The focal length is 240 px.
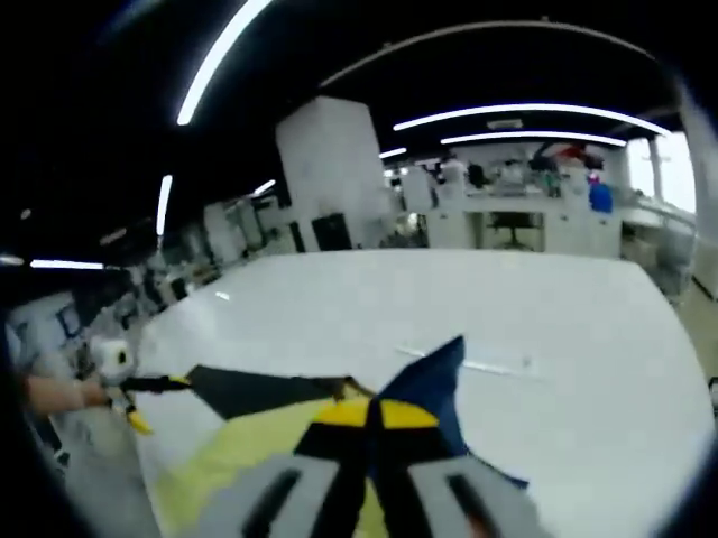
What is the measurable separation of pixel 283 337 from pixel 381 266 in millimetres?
496

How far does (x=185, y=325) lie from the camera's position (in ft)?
2.62

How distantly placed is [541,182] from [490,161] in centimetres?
161.3

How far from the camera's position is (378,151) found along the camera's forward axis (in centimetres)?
288.0

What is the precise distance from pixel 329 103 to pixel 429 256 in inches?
100.05

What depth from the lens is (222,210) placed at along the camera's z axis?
4.50 meters

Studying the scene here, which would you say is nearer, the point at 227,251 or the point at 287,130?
the point at 287,130

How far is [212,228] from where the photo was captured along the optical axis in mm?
4407

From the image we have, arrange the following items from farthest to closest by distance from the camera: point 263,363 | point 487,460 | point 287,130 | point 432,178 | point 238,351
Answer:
1. point 287,130
2. point 432,178
3. point 238,351
4. point 263,363
5. point 487,460

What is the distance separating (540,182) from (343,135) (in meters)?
4.71

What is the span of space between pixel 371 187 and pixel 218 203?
3.91m

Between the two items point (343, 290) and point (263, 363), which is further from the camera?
point (343, 290)

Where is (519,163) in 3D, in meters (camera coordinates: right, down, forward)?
(4.044, -3.388, 4.709)

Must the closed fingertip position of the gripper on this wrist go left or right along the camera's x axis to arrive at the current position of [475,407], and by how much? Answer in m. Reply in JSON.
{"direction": "right", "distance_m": 0.136}

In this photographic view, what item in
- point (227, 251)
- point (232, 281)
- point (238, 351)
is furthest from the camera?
point (227, 251)

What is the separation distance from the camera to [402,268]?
33.48 inches

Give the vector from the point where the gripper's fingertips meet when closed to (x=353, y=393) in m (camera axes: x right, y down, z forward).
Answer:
(-0.036, 0.112, 0.220)

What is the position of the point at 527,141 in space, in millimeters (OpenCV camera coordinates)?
(4253, -3960, 4323)

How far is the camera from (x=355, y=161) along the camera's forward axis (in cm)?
259.4

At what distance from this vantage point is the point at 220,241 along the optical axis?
462.5cm

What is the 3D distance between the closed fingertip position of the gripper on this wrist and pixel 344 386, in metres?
0.27

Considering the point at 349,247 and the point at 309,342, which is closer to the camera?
the point at 309,342

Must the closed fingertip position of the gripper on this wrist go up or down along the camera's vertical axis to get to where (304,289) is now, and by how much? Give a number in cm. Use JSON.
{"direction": "up", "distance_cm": 5.2}

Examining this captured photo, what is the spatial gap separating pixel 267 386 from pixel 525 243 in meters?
3.05

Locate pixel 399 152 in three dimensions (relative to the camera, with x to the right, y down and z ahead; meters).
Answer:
(0.724, -3.240, 4.907)

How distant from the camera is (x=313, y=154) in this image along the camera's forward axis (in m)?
2.46

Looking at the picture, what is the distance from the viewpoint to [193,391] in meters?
0.40
